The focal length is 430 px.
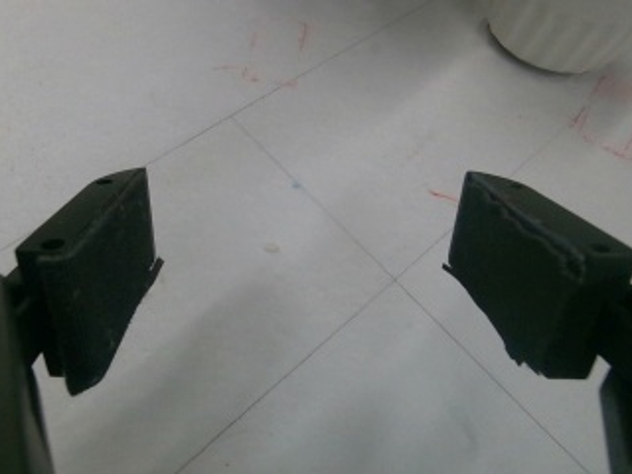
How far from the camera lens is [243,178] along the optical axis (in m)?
0.159

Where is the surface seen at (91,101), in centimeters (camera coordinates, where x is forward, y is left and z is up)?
(16.6, 9.2, 5.5)

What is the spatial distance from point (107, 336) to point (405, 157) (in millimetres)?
134

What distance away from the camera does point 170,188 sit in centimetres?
15.2

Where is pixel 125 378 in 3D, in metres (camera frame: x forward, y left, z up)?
(0.120, 0.056, -0.042)

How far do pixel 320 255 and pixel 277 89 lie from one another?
0.260 feet

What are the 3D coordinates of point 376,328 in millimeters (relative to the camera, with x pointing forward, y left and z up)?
(140, -19, -29)

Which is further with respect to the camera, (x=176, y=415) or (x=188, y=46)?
(x=188, y=46)

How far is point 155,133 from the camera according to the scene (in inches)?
6.42

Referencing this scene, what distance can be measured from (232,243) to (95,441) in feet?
0.234

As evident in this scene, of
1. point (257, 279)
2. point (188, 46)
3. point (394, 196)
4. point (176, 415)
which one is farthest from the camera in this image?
point (188, 46)

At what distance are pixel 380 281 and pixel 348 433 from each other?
49 millimetres

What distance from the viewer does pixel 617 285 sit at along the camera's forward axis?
73mm

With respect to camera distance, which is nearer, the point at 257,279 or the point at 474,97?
the point at 257,279

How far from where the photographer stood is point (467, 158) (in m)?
0.178

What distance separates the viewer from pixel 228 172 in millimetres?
159

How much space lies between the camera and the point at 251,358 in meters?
0.129

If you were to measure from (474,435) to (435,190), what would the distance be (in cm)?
8.6

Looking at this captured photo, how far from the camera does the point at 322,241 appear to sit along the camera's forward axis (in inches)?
5.97

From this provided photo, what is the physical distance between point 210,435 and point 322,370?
1.48 inches

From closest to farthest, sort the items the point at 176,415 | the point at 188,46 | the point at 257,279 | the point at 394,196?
1. the point at 176,415
2. the point at 257,279
3. the point at 394,196
4. the point at 188,46

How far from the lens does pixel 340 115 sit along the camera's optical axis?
18.1cm
